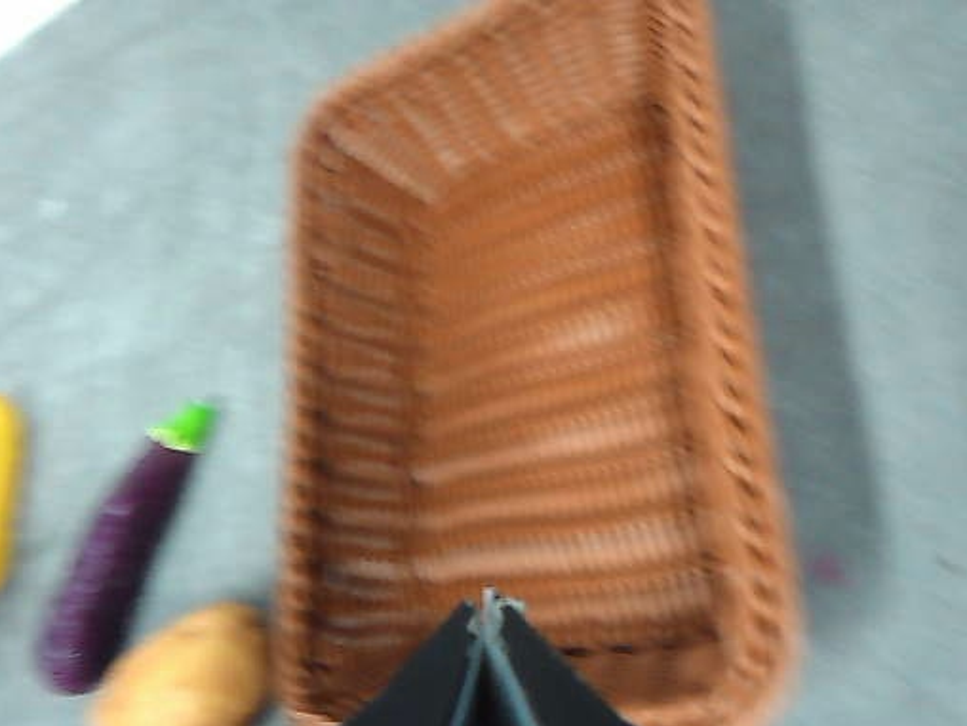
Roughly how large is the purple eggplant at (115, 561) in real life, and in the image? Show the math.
Real span: about 15.6 cm
Edges: (59, 690), (181, 411)
Apparent span = sqrt((181 - 59)^2 + (690 - 411)^2) = 305 px
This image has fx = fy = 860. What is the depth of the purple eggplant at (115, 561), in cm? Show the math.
Distance = focal length * real span / apparent span = 860 * 15.6 / 305 = 44.0 cm
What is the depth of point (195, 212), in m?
0.521
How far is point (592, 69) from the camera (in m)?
0.369
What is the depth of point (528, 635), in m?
0.114
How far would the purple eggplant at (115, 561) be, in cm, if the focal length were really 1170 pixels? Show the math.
Distance = focal length * real span / apparent span = 1170 * 15.6 / 305 = 59.8 cm
